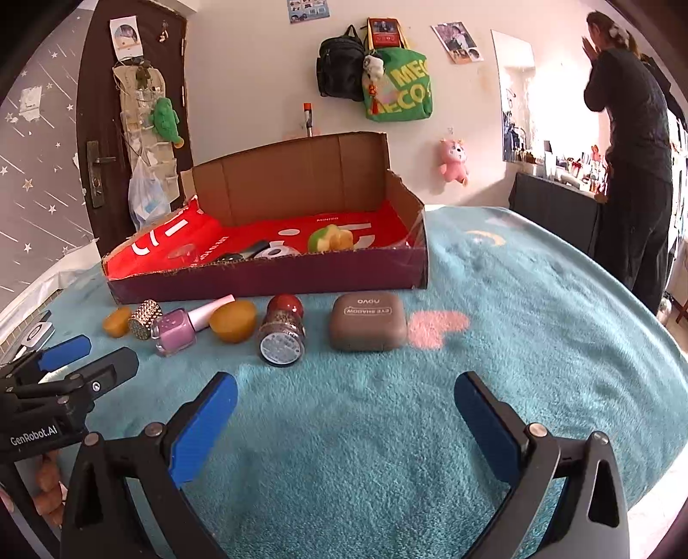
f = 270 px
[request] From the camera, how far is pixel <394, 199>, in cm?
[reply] approximately 32.9 centimeters
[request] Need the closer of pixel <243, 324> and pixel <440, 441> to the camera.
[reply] pixel <440, 441>
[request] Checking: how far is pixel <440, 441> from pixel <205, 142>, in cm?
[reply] approximately 160.3 centimeters
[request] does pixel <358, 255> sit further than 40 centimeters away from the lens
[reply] no
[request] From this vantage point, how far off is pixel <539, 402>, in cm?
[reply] approximately 10.8 centimeters
